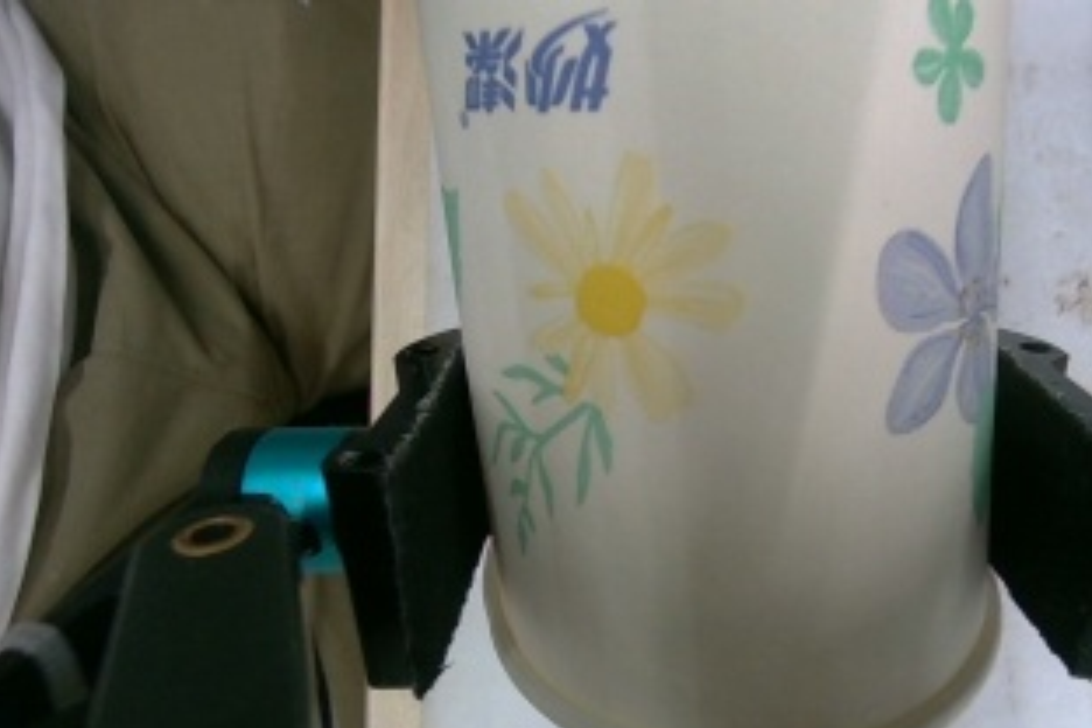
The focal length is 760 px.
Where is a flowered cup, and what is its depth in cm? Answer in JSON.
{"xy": [719, 159], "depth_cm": 6.7}
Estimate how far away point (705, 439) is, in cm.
7.5
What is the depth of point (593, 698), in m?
0.088
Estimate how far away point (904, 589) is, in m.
0.082
